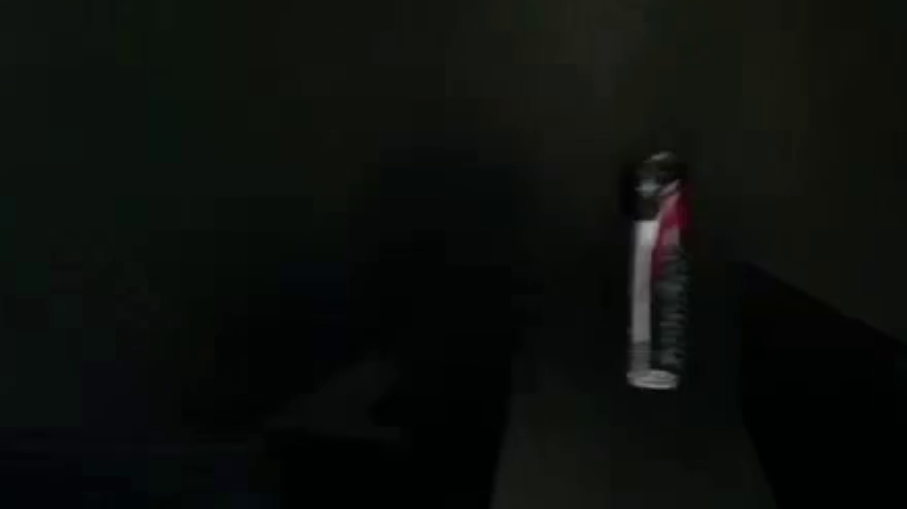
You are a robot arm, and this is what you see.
What is the depth value of the battery? Answer in m.
0.133
I'd like the real length of the battery, please. Answer in m.
0.047
How wide does the hand have to open to take the battery? Answer in m.
0.011
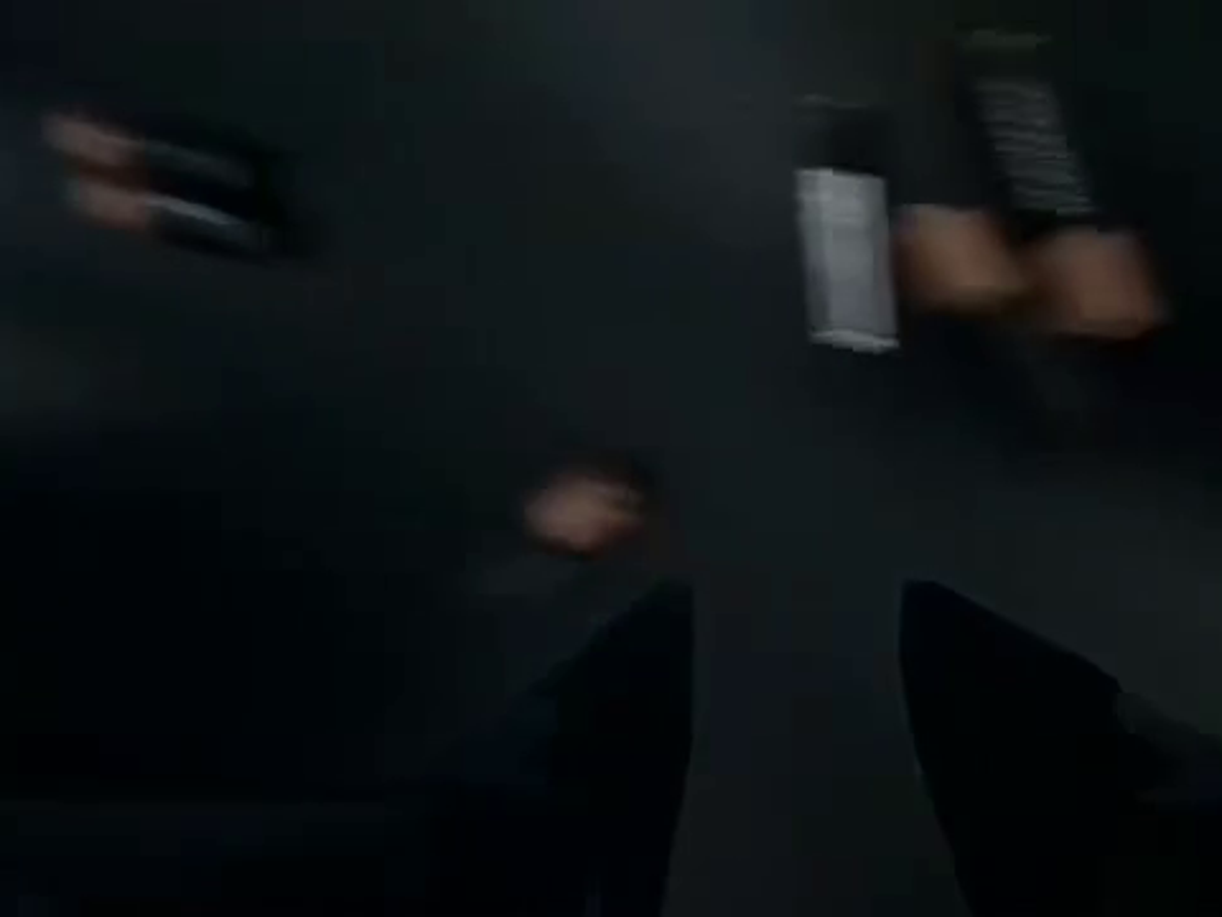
What is the depth value of the silvery battery? Answer in m.
0.156
I'd like the real length of the silvery battery, please. Answer in m.
0.046
How wide does the hand have to open to take the silvery battery? Answer in m.
0.017
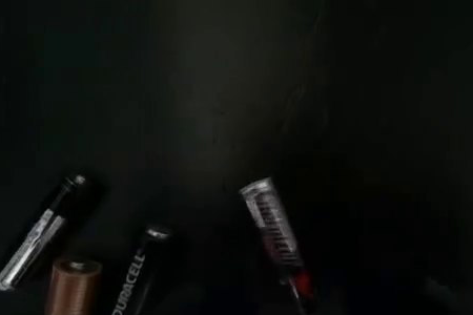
What is the depth value of the dark battery at (x=63, y=204)? Answer in m.
0.095
I'd like the real length of the dark battery at (x=63, y=204), please. Answer in m.
0.039
